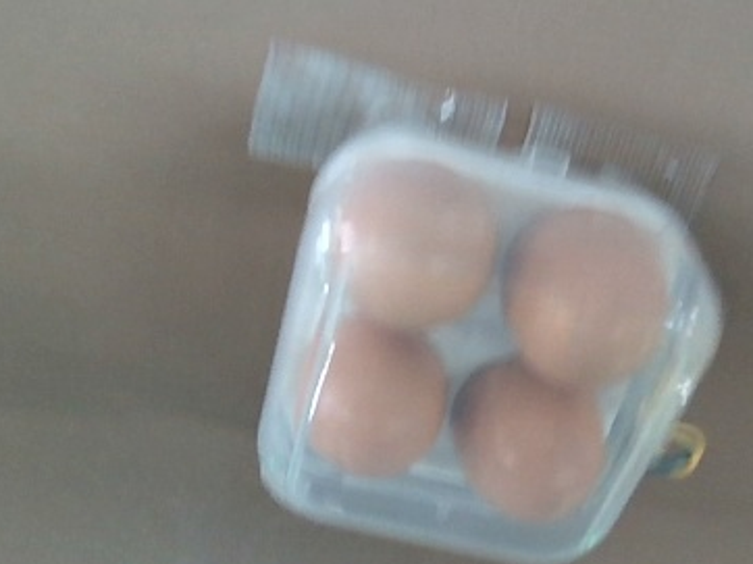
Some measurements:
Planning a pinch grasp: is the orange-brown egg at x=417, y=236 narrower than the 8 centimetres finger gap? yes
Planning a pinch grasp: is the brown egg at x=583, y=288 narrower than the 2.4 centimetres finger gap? no
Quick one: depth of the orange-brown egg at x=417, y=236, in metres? The depth is 0.198 metres.
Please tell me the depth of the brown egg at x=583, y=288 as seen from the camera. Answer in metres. It's roughly 0.198 metres from the lens.
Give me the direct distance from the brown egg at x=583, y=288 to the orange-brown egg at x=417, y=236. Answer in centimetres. It comes to 4.3 centimetres.
